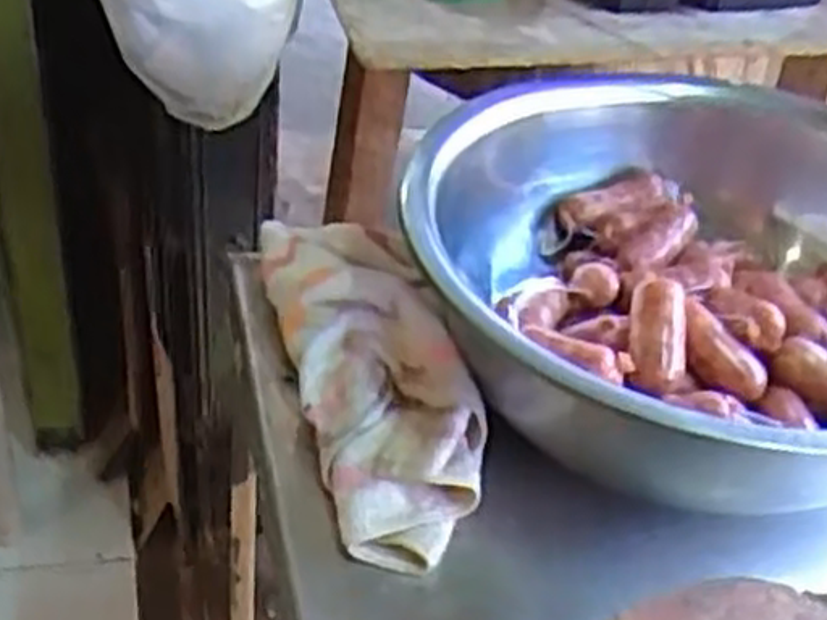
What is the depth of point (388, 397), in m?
0.69
